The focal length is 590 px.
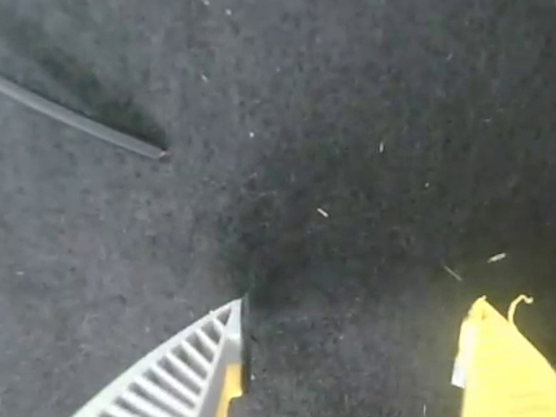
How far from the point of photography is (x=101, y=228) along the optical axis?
4.90 inches

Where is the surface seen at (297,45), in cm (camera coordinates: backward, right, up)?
(-11.3, 0.4, 3.1)

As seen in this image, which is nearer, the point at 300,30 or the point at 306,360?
the point at 300,30

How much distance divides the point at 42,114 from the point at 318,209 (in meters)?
0.057

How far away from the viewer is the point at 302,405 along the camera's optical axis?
0.136 m

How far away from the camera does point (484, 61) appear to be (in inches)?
4.43

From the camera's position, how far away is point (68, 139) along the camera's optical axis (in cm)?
11.9

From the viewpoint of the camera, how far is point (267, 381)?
0.134 m

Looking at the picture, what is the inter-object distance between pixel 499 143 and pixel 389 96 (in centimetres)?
2.4

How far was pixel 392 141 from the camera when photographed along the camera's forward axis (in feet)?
0.386

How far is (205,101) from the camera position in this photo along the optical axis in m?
0.116

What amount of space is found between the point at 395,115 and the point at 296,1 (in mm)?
28

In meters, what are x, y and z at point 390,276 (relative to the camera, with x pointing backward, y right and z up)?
(-0.126, 0.024, -0.015)

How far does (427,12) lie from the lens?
0.110 meters

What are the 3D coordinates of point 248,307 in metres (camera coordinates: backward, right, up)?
(-0.128, -0.007, -0.022)

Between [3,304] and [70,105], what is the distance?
0.046 m

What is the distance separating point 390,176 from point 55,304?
3.02 inches

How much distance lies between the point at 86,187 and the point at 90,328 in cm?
3.2

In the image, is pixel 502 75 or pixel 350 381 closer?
pixel 502 75

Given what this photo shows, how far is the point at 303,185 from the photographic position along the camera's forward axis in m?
0.121
